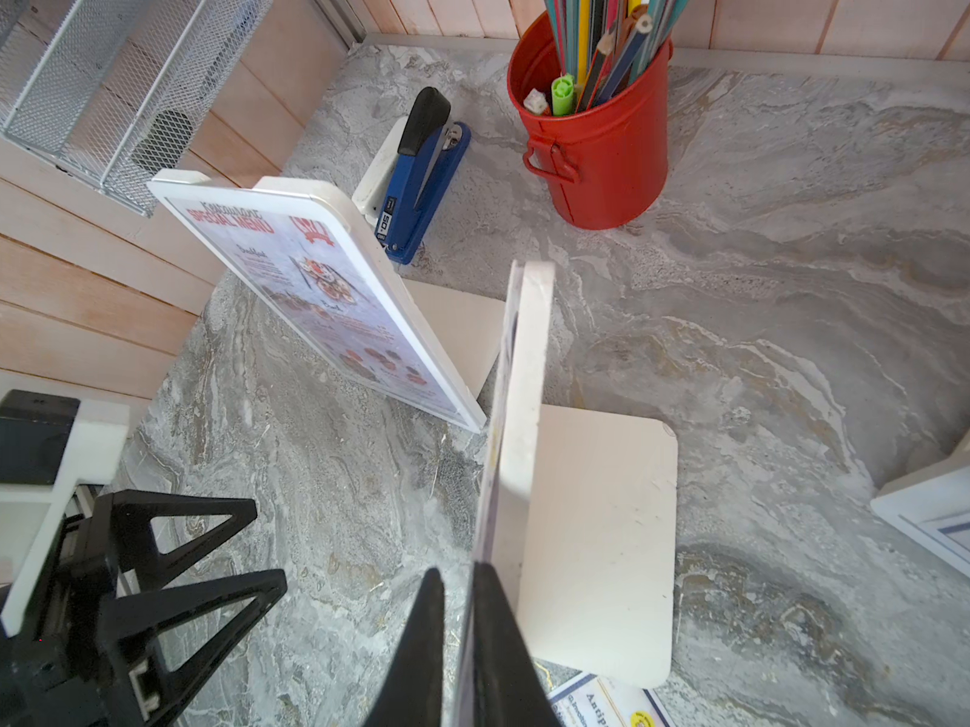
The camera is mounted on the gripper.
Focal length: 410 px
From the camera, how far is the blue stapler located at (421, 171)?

The blue stapler located at (421, 171) lies at roughly 16 in from the camera.

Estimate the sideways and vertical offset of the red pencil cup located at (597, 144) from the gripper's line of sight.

Before approaching the red pencil cup located at (597, 144), the arm must first move 3 in right and 3 in up.

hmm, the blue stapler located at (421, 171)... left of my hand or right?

To center on the blue stapler located at (421, 171), the arm must translate left.

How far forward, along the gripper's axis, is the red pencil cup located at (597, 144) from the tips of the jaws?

The fingertips would come level with the red pencil cup located at (597, 144) after a forward move of 9 in.

